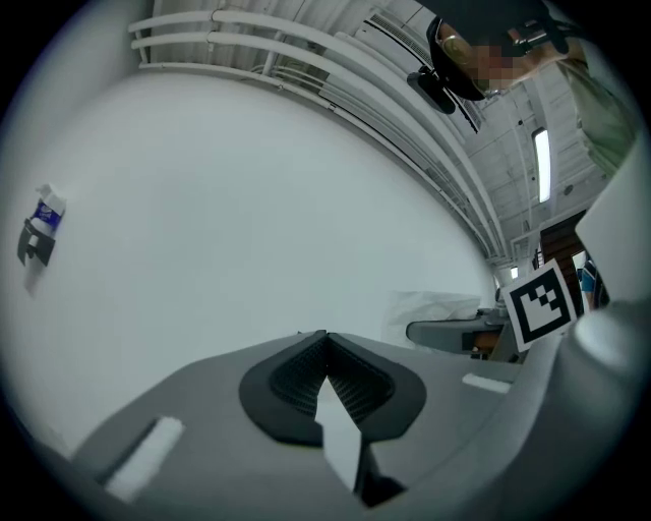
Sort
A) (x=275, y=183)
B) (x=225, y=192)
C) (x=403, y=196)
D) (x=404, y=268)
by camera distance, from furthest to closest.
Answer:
(x=403, y=196) → (x=404, y=268) → (x=275, y=183) → (x=225, y=192)

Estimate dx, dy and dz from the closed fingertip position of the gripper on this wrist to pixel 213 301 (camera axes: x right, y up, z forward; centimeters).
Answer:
(-30.4, -5.7, 23.4)

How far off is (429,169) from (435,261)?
110.0 centimetres

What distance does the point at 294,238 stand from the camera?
524mm

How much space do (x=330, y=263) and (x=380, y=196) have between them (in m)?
0.629

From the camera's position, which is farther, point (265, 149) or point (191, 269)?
point (265, 149)

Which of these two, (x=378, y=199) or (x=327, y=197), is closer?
(x=327, y=197)

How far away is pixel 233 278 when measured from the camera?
389mm

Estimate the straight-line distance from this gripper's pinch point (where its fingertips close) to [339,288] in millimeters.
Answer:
442

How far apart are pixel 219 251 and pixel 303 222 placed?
30.7 cm

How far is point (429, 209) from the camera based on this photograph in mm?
1300

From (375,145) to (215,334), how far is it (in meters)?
1.695

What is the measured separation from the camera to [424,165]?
1328mm

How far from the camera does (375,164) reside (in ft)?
3.413

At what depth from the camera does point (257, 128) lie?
612mm

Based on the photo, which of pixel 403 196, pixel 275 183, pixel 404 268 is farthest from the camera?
pixel 403 196

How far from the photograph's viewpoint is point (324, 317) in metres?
0.483

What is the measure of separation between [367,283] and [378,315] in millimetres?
145

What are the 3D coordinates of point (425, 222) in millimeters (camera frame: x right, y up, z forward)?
(835, 313, 1136)

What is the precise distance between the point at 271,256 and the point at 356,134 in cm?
131.2

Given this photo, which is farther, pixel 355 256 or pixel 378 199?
pixel 378 199

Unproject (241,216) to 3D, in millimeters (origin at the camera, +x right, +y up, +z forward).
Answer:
(-275, 142, 455)

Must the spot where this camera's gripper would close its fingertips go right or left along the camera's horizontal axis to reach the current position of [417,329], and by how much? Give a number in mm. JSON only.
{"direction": "right", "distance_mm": 100}

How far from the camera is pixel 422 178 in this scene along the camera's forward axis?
145.4 centimetres

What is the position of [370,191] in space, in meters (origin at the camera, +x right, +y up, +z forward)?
(0.272, 0.412, 0.867)

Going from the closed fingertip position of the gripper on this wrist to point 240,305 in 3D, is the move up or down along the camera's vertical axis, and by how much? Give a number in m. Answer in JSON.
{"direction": "down", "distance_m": 0.072}

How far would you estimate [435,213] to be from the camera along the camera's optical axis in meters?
1.365
